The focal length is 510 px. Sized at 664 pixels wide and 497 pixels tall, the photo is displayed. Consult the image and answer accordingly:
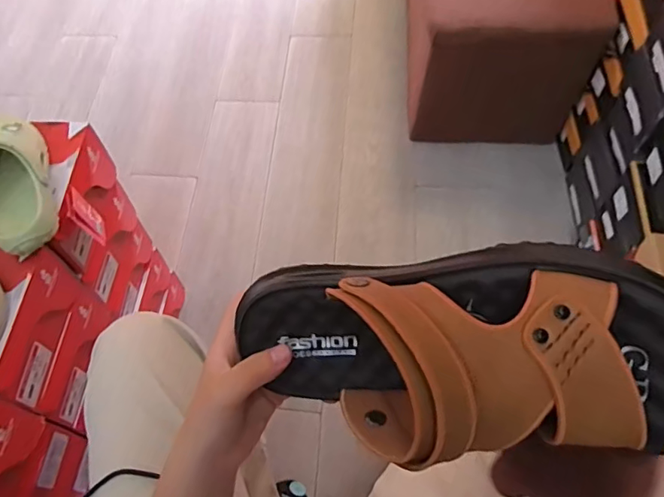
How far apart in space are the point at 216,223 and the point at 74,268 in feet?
1.89

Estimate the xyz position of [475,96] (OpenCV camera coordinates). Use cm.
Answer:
(35.8, -38.6, 137.1)

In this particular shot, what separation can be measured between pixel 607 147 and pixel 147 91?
52.10 inches

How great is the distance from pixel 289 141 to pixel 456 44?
1.743ft

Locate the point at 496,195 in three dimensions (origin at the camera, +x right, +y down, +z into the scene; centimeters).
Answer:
(43.3, -14.0, 143.8)

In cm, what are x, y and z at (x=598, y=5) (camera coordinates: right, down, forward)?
(58.3, -53.7, 123.0)

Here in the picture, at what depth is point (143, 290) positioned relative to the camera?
103.1 centimetres

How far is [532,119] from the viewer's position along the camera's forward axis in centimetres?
145.5

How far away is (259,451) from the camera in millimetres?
702

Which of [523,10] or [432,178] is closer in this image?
[523,10]

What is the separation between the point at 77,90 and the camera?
1.63 m

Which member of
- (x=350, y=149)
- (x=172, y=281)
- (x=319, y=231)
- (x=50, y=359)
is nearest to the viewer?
(x=50, y=359)

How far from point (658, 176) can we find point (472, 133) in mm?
531

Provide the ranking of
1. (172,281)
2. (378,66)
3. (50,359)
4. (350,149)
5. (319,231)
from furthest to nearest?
(378,66)
(350,149)
(319,231)
(172,281)
(50,359)

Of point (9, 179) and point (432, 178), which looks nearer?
point (9, 179)

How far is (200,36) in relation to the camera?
1748 millimetres

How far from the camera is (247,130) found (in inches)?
61.66

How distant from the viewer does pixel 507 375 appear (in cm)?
24.9

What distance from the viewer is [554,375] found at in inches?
9.68

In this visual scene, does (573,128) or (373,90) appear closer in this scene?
(573,128)

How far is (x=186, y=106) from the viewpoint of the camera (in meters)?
1.62

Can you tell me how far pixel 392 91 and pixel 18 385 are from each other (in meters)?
1.33

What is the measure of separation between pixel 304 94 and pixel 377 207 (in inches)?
18.94
